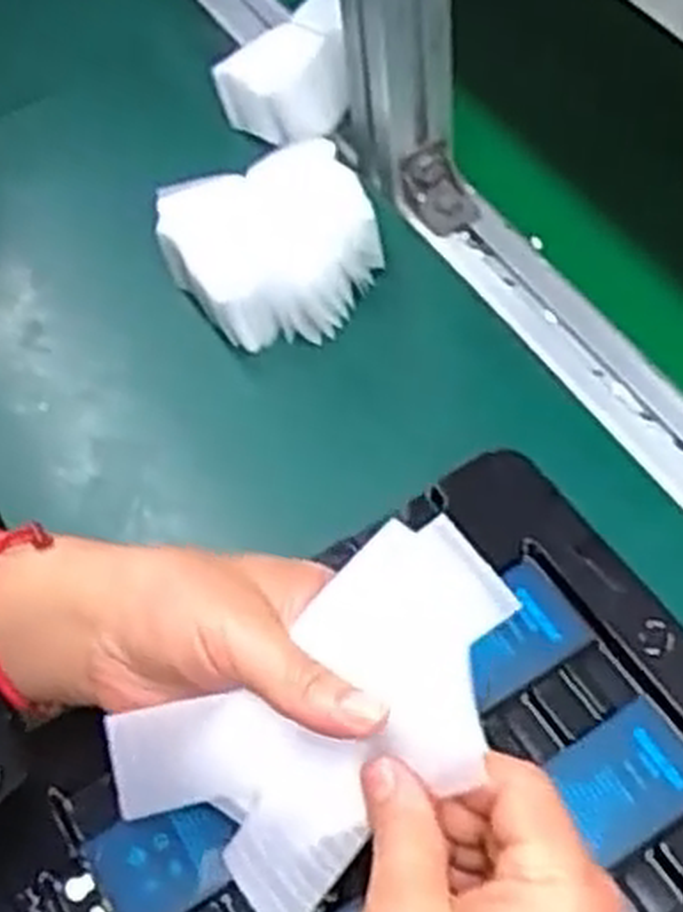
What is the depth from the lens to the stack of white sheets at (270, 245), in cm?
58.7
